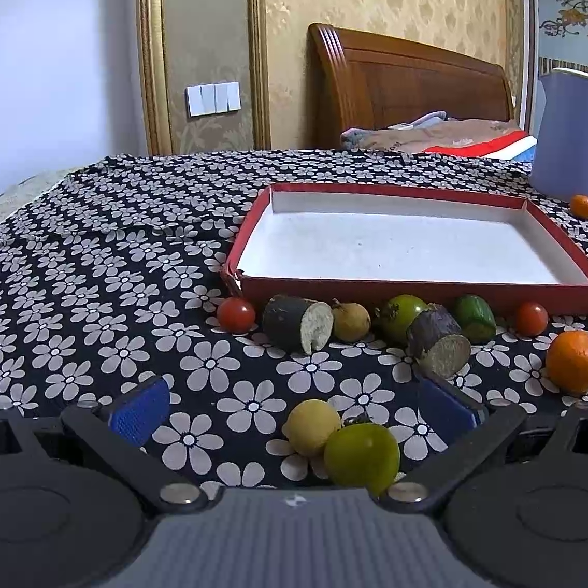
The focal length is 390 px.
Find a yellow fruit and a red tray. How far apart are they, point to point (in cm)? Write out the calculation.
Yellow fruit: at (313, 419), depth ≈ 17.8 cm
Red tray: at (418, 290), depth ≈ 26.1 cm
Offset in the image plane ≈ 9.8 cm
Depth offset = 26.1 - 17.8 = 8.3 cm
Total distance = √(offset in the image plane² + depth offset²) = √(9.8² + 8.3²) = 12.8 cm
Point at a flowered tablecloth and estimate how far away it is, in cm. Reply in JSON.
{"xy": [102, 278], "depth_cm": 33.8}
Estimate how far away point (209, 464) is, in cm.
17.6
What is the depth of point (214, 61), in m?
0.99
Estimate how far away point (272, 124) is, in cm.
124.8
